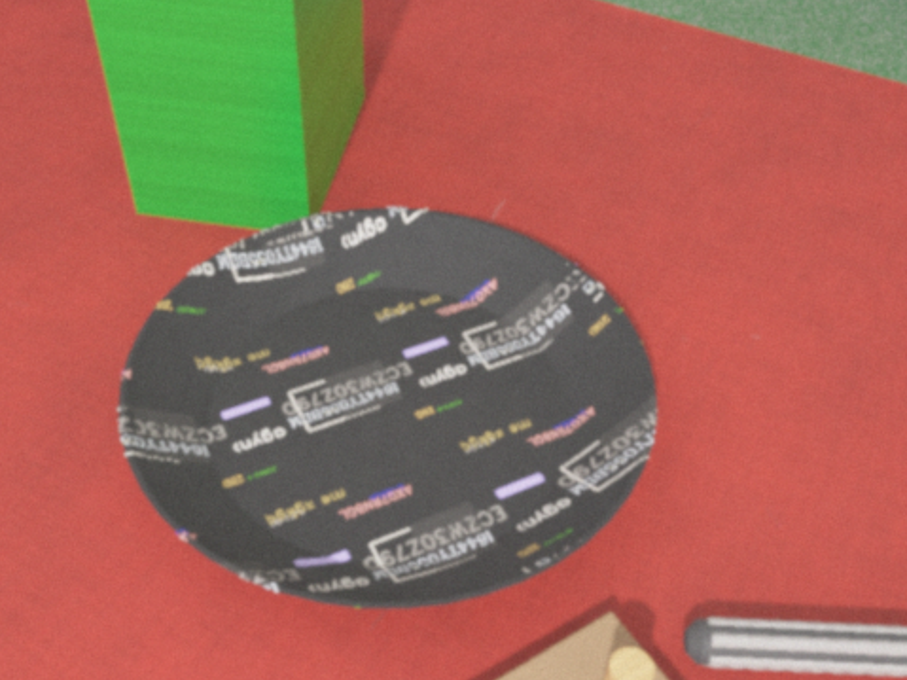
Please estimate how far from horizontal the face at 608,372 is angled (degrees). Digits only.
38
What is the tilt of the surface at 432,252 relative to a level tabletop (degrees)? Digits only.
38
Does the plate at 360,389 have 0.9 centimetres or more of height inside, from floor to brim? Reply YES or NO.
YES.
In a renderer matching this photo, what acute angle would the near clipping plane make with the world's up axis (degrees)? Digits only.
45
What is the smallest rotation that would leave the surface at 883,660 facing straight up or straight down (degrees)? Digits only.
53
